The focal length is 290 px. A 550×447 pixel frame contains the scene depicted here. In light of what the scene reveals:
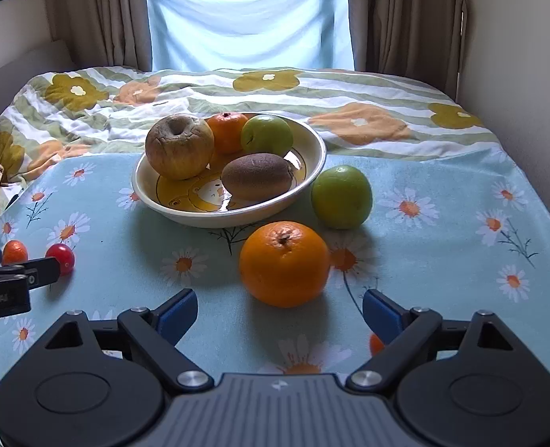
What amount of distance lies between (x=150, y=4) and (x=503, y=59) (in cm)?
174.5

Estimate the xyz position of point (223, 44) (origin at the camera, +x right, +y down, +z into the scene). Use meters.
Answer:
(-0.283, -0.977, 1.385)

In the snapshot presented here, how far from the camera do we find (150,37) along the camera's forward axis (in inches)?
52.62

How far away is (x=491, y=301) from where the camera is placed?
187 mm

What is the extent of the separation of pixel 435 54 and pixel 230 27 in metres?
1.07

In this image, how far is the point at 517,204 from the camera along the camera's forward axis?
267mm

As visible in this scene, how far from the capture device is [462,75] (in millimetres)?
1073

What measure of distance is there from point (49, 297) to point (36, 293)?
23mm

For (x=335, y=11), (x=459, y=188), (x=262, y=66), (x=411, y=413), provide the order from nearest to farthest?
(x=411, y=413) < (x=459, y=188) < (x=335, y=11) < (x=262, y=66)

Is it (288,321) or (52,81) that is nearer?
(288,321)

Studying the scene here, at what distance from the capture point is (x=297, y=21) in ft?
4.19

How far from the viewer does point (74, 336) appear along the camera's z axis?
7.3 centimetres

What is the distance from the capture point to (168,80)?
3.668ft

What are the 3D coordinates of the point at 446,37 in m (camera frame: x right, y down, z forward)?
(0.822, -0.899, 1.034)

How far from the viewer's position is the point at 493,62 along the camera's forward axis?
0.80 meters

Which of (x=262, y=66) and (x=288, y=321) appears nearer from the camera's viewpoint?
(x=288, y=321)

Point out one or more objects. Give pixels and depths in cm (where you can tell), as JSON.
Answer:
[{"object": "large orange", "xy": [284, 263], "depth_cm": 17.8}, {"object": "white bowl", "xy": [179, 211]}, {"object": "kiwi", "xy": [257, 175], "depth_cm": 25.8}, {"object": "green apple", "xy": [340, 196], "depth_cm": 23.0}, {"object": "table", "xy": [452, 256], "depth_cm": 22.4}]

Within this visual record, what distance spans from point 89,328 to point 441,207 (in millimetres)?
303
